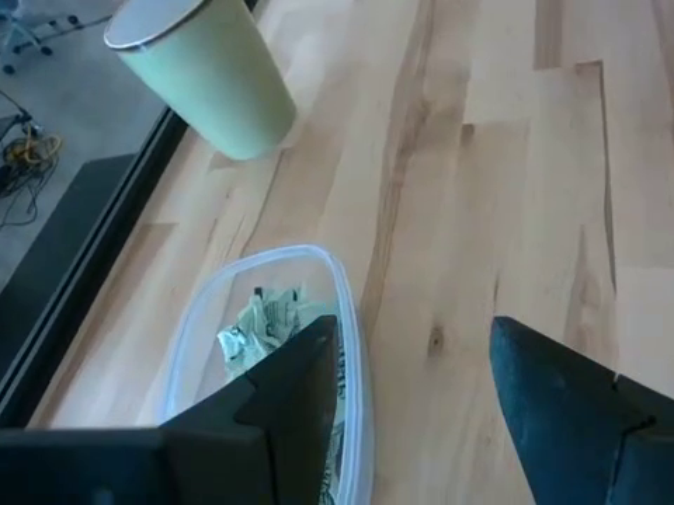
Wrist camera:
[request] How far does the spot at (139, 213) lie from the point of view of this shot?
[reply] About 40.1cm from the camera.
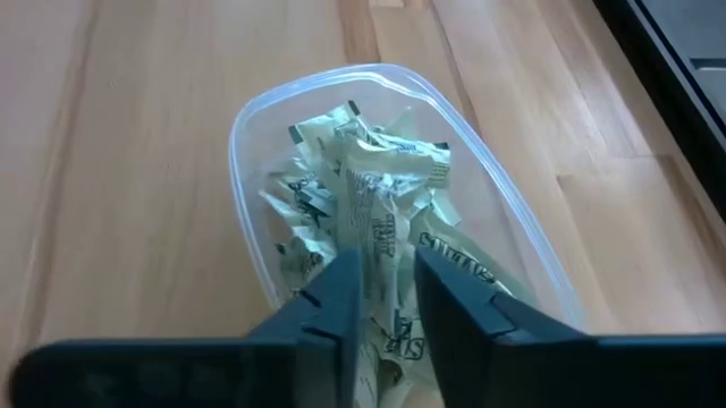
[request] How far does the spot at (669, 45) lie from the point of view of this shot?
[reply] About 24.8cm from the camera.
